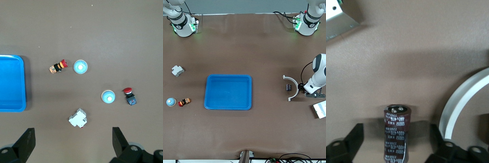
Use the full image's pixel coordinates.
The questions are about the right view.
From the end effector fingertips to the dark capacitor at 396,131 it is 0.03 meters.
